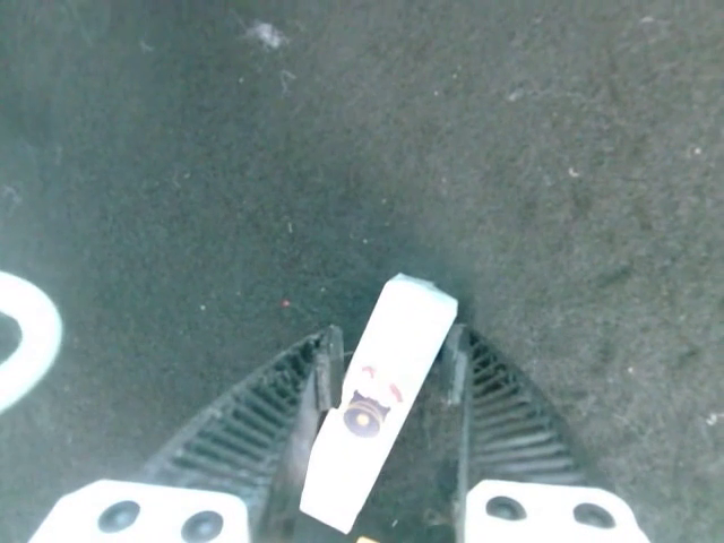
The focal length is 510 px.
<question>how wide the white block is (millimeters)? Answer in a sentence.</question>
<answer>Measured across, the white block comes to 17 millimeters.</answer>
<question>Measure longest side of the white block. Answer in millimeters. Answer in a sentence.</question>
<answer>Measured along its longest side, the white block is about 69 millimeters.</answer>
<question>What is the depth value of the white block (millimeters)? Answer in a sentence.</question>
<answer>From where the picture was taken, the white block is about 123 millimeters away.</answer>
